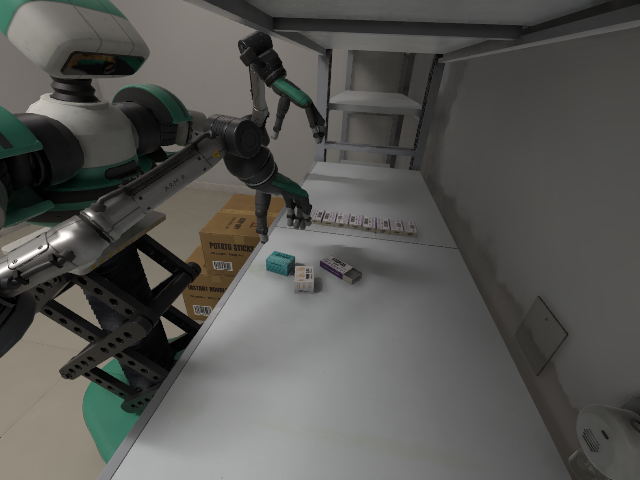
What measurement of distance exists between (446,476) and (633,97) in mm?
526

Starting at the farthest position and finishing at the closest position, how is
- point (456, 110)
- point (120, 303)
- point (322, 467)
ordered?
point (456, 110)
point (120, 303)
point (322, 467)

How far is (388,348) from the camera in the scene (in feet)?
1.498

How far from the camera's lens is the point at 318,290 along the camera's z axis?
570 mm

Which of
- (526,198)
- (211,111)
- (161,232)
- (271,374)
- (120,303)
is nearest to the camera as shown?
(271,374)

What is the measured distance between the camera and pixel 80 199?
529mm

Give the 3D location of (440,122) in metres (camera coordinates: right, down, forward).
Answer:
(0.564, -0.550, 1.307)

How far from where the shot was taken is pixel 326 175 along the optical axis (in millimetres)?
1219

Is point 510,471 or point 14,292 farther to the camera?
point 510,471

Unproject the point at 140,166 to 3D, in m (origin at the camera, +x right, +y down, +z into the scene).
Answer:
(-0.424, -0.173, 0.659)

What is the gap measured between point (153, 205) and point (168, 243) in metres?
2.292

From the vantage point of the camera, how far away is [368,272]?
0.631 meters

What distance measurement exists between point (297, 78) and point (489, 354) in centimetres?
282.1

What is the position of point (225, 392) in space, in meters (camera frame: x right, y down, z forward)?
(-0.129, 0.208, 0.382)

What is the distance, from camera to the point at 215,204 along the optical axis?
305.1cm

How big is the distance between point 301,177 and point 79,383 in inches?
96.74

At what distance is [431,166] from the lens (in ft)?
4.503

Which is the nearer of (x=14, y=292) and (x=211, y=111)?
(x=14, y=292)

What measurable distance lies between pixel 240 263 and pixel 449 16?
123.8cm

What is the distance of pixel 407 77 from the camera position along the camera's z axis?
2.498 meters

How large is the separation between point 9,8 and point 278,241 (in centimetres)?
56.9

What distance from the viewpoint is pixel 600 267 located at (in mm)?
382

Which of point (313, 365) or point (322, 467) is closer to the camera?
point (322, 467)
